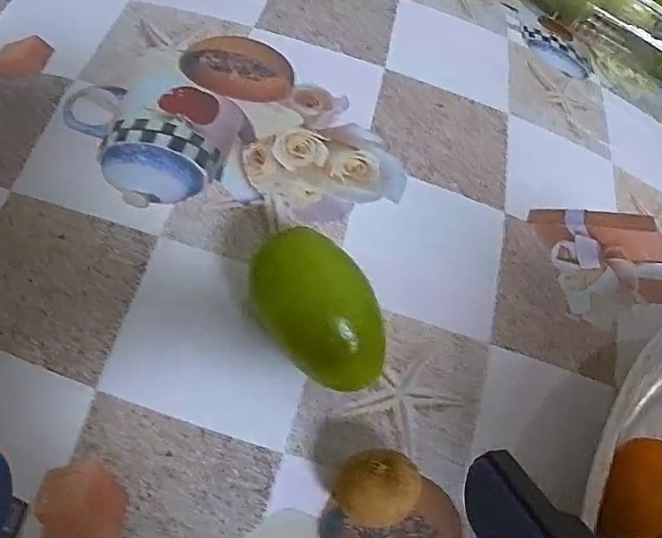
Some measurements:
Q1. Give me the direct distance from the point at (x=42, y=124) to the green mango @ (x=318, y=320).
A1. About 14.7 centimetres

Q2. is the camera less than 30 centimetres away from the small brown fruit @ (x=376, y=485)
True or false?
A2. True

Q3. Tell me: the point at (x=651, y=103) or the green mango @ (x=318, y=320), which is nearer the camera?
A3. The green mango @ (x=318, y=320)

